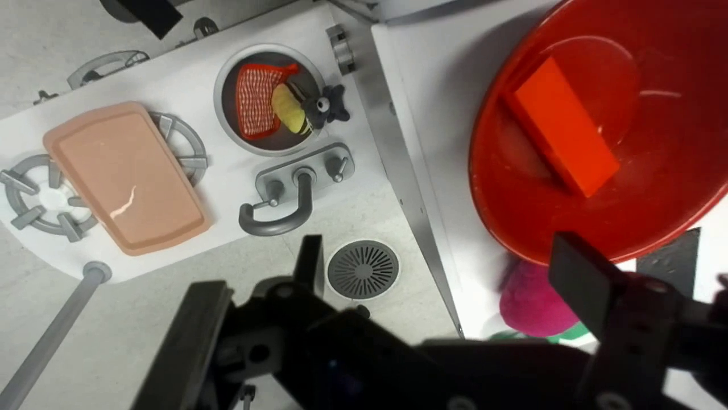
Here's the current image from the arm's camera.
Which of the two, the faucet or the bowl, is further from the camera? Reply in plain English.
Depth comparison of the faucet and the bowl: the farther is the faucet.
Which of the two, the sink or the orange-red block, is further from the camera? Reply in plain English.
Depth comparison of the sink and the orange-red block: the farther is the sink.
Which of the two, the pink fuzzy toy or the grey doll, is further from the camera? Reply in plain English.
Depth comparison of the pink fuzzy toy and the grey doll: the farther is the grey doll.
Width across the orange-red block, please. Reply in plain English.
A gripper closing on the orange-red block needs an opening of about 3.0 centimeters.
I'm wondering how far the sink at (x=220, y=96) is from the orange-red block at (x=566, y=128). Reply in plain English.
The orange-red block and the sink are 48.9 centimeters apart.
